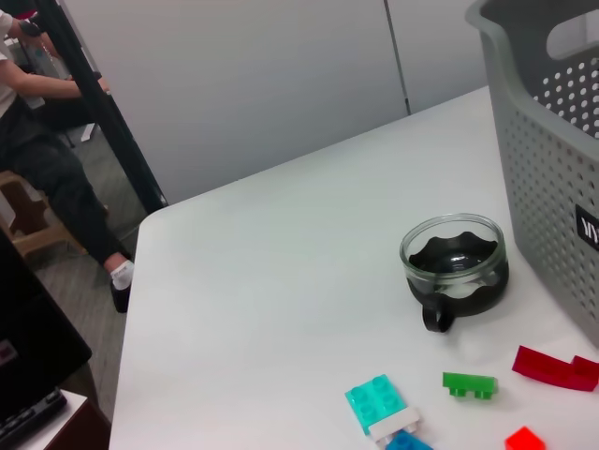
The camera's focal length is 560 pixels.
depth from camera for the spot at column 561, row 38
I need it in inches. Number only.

30.7

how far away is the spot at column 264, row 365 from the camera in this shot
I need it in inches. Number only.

17.5

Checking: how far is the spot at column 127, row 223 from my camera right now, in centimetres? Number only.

226.4

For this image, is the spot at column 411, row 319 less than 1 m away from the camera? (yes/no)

yes

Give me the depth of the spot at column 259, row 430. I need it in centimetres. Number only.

39.6

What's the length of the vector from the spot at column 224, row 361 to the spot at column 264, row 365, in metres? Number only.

0.038

